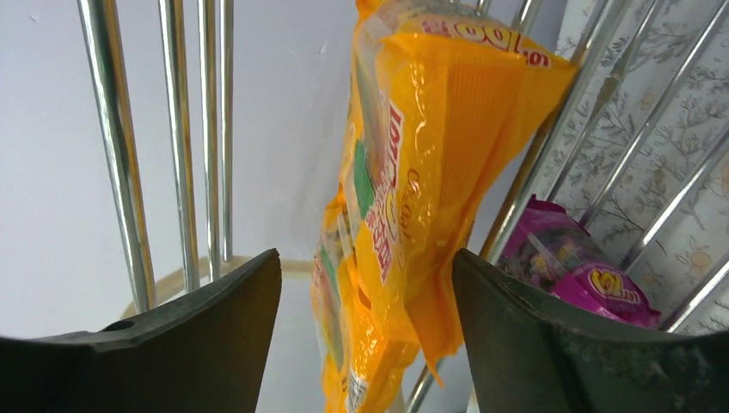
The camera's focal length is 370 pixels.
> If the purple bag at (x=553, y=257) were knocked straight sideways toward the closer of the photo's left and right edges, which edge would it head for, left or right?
right
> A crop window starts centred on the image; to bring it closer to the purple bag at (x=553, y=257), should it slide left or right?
right
